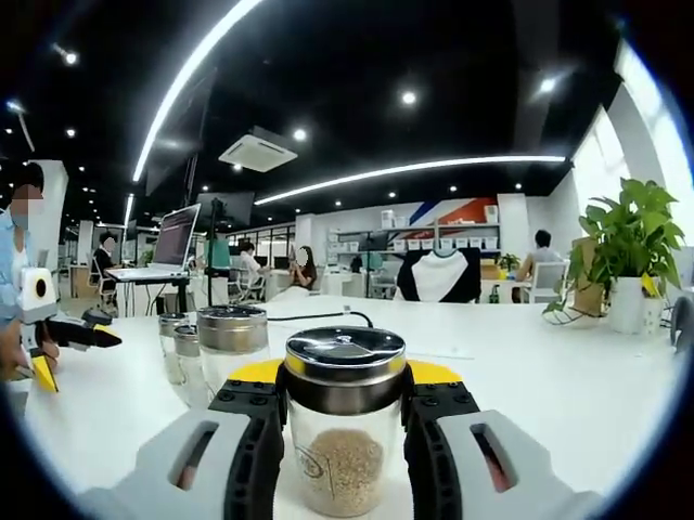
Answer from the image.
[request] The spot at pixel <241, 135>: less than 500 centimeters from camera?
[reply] yes
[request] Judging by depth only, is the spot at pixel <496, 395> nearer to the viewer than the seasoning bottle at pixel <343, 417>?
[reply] no
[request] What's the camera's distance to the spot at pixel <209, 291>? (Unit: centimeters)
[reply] 165.9 centimeters
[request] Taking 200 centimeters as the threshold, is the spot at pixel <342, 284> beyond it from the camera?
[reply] yes
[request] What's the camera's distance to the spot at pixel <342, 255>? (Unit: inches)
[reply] 224.1 inches
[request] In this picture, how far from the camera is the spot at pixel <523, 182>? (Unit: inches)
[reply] 143.8 inches
